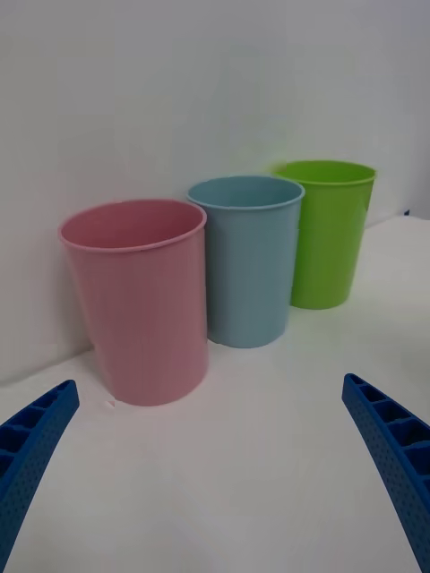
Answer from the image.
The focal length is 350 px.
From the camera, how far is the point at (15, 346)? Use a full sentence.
Measured from the camera, the point at (15, 346) is 47.9 cm away.
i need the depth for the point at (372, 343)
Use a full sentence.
The estimated depth of the point at (372, 343) from the camera is 53.7 cm.
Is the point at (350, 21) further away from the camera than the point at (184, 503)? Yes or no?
Yes
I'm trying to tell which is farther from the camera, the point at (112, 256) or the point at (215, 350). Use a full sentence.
Comparing the point at (215, 350) and the point at (112, 256), the more distant object is the point at (215, 350).
